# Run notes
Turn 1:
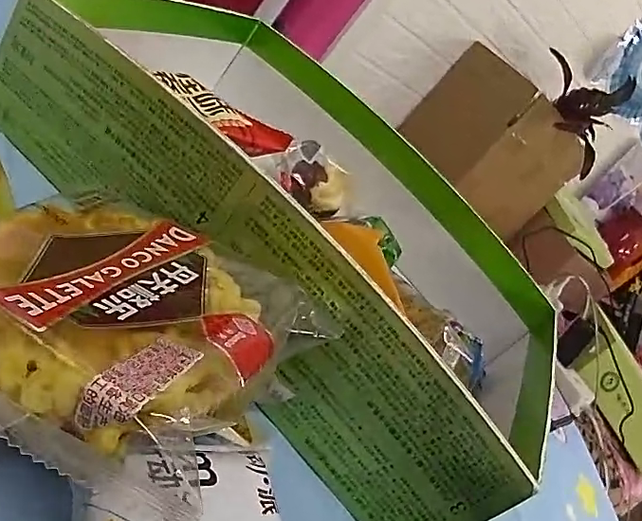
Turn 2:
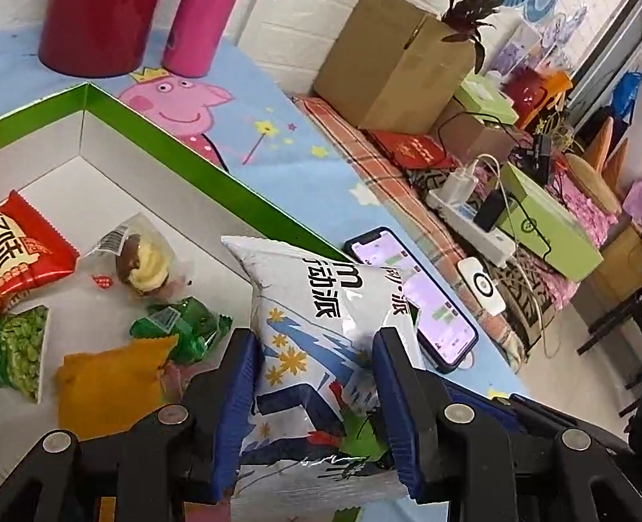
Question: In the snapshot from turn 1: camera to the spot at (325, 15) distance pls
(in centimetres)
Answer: 57.9

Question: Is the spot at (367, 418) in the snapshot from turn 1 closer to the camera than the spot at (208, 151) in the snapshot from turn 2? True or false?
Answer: True.

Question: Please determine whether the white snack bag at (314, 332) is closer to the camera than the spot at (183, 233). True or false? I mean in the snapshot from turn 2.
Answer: True.

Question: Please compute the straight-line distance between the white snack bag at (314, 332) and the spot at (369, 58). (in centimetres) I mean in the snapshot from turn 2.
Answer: 65.7

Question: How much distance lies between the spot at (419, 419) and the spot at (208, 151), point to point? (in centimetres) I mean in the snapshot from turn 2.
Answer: 32.9

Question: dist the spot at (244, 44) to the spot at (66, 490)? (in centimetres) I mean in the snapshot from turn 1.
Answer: 34.2

